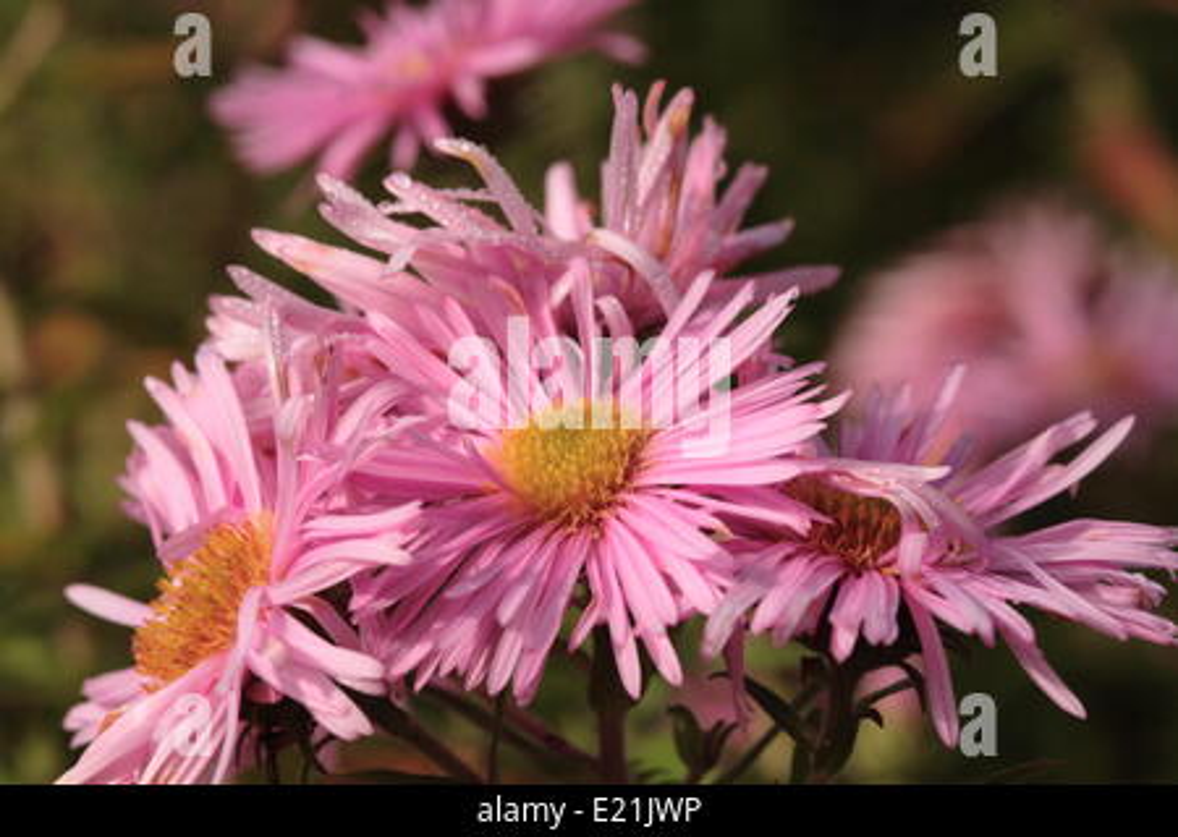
**Question:** The pink daisy-like bloom at (543, 244) vs the yellow disc floret at (202, 602): which is larger in real life? Tell me briefly.
**Answer:** The pink daisy-like bloom comes out bigger.

**Question:** Along the viewing direction, how far away is the green stem at (608, 710)? Tell me briefly.
**Answer:** I'd say 179 millimeters.

